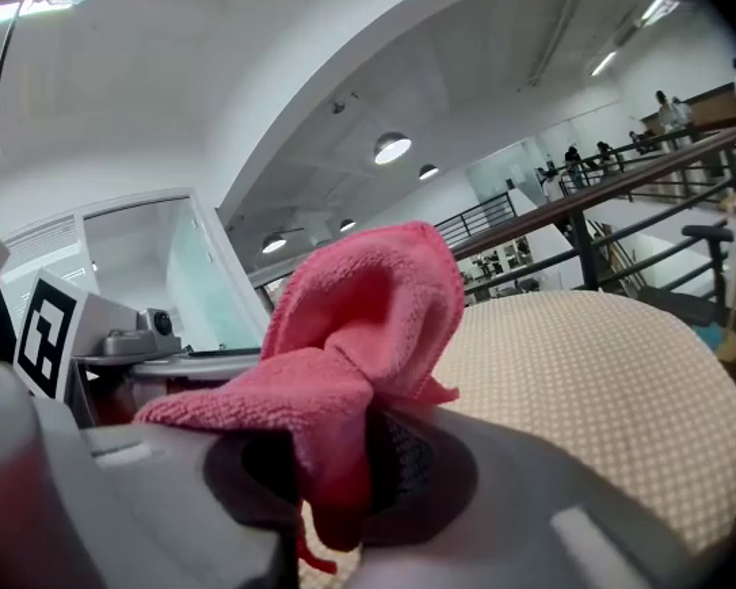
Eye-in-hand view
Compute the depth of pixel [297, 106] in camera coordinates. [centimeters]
around 107.6 centimeters

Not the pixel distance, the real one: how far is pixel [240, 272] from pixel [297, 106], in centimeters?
around 153.1 centimeters

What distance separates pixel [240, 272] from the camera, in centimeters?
around 177.0 centimeters

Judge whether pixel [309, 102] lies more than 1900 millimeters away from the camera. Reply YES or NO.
NO

